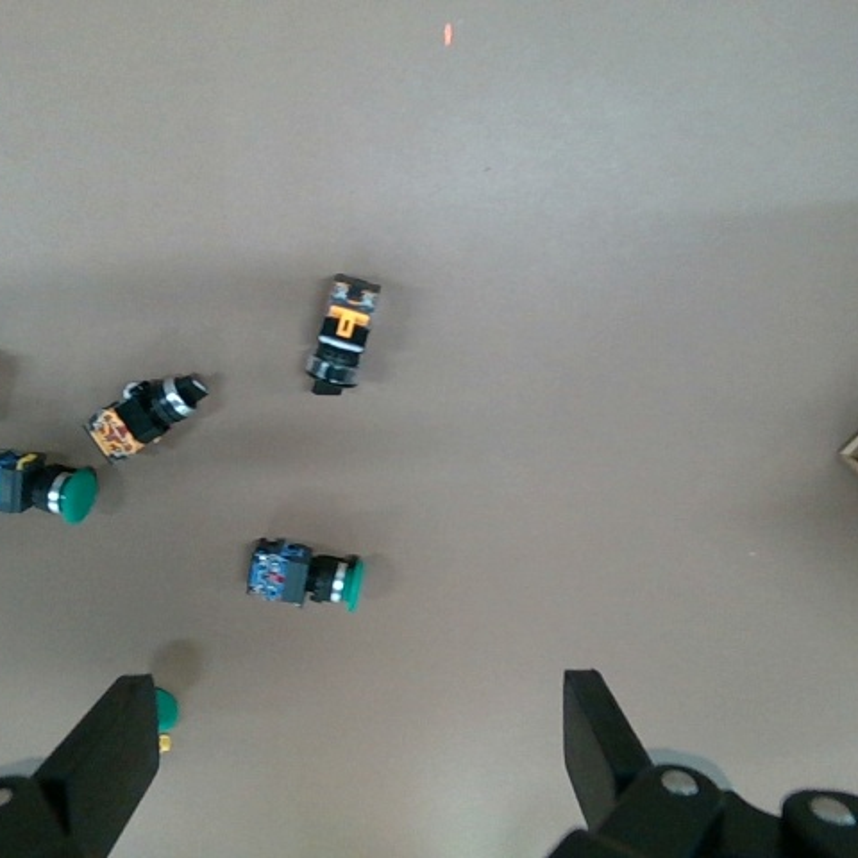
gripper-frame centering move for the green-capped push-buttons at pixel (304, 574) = 6 centimetres left, 8 centimetres down.
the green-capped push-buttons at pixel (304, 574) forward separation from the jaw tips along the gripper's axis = 31 centimetres.
